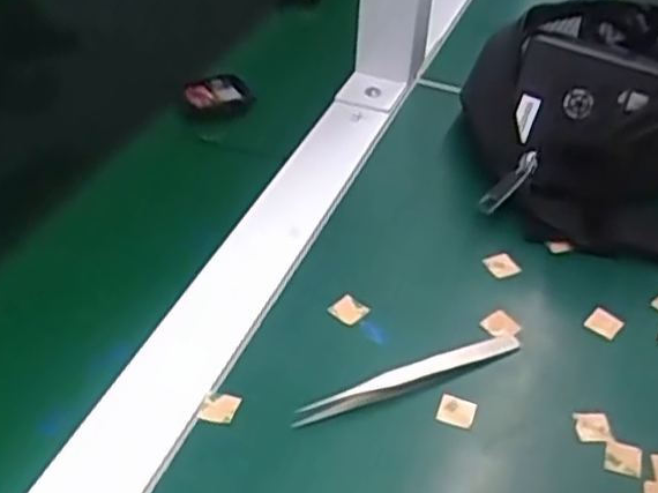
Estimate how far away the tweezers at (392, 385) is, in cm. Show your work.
Edge pixels: (293, 421), (517, 338)
Actual size across the line of sight ≈ 10.7 cm
Size in the image = sqrt((517 - 293)^2 + (421 - 338)^2) = 239 px
Focal length ≈ 840 px
Depth = focal length * actual size / size in the image = 840 * 10.7 / 239 = 37.6 cm
